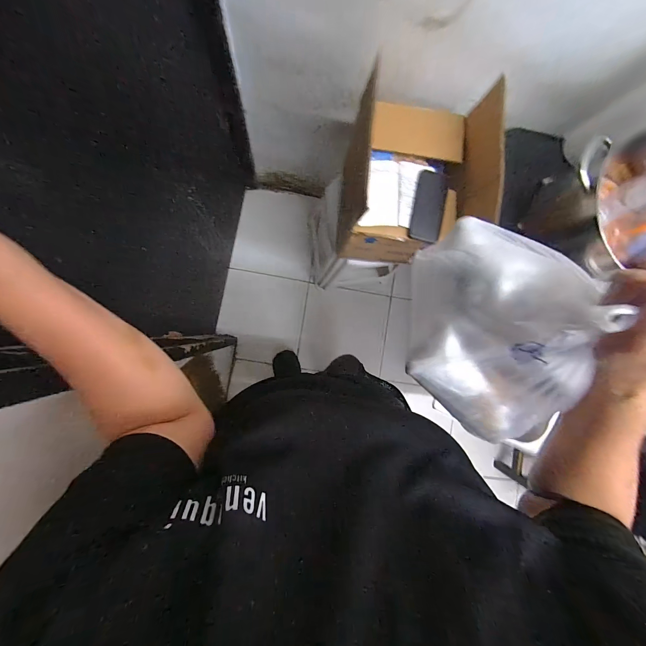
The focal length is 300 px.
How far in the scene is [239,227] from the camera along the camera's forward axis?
1383 millimetres

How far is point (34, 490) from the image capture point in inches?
11.11

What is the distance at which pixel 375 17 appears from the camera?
70.7 centimetres

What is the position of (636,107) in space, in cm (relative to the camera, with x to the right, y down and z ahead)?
(65.3, -45.0, 61.8)

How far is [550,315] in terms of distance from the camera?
26.9 cm

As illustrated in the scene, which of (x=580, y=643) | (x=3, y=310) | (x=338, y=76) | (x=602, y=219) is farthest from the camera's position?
(x=338, y=76)

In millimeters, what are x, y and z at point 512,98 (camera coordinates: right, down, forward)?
(501, -594, 784)

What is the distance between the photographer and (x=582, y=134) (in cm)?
71.5

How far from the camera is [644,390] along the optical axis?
0.238 m

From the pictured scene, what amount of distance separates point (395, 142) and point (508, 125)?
312mm

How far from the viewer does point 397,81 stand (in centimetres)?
78.5

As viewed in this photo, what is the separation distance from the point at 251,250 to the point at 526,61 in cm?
111.1

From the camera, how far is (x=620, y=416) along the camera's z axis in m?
0.261

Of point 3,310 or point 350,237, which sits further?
point 350,237

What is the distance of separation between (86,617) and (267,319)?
50.30 inches

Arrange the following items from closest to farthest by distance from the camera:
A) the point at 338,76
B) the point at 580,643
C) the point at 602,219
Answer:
the point at 580,643 < the point at 602,219 < the point at 338,76

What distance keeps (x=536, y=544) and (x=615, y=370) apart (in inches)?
5.86

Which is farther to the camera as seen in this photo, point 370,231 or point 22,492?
point 370,231

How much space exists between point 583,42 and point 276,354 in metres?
1.341

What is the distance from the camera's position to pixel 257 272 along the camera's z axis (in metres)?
1.408

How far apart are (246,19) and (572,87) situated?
802mm

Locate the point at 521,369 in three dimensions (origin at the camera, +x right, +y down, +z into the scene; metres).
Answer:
(0.203, 0.047, 0.304)
